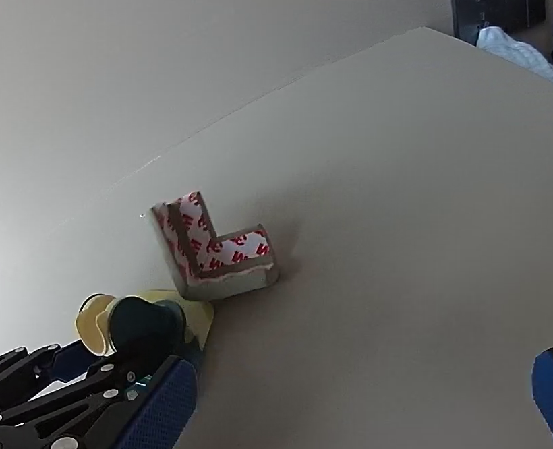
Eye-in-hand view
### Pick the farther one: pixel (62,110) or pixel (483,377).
Pixel (62,110).

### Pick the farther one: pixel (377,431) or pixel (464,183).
Pixel (464,183).

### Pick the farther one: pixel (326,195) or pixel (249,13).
Pixel (249,13).

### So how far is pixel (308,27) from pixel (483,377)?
Just about 334 mm.

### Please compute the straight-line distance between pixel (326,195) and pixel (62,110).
That's roughly 242 mm.

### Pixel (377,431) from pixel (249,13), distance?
Roughly 334 mm in a straight line.

